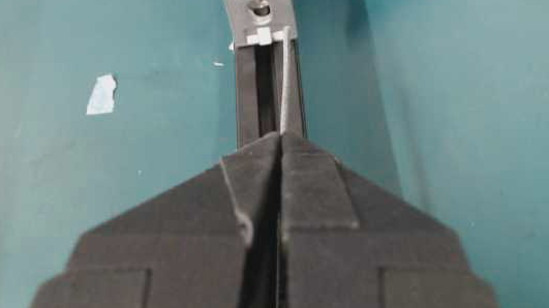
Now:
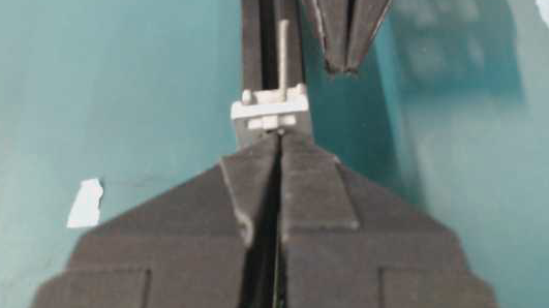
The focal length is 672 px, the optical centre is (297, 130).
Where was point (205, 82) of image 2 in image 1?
out of view
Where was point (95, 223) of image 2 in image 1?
[111, 110]
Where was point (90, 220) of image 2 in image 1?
[106, 107]
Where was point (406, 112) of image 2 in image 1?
[383, 6]
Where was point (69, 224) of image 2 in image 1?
[88, 112]
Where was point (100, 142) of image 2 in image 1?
[112, 44]
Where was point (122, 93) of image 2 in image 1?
[129, 4]
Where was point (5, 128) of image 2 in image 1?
[27, 38]
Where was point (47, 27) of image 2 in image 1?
out of view
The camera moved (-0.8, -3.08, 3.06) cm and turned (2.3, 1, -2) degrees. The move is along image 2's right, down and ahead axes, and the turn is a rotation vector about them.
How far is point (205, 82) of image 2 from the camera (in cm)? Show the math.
Match in image 1: out of view, so can't triangulate
Depth ~ 25.5 cm
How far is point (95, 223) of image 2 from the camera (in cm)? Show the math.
Match in image 1: (111, 110)
Lens distortion: small
With the camera's turn undone = (111, 110) rotated by (-2.3, -1, 2) degrees = (99, 130)
Parallax in y = 130 - 223 = -93 px
Pixels from centre = 130 - 130 = 0 px
Depth = (focal length * move down - pixels from centre * move ahead) / parallax = (672 * (-3.08) - 0 * 3.06) / (-93) = (-2069.76 - 0) / (-93) = -2069.76 / (-93) = 22.3 cm
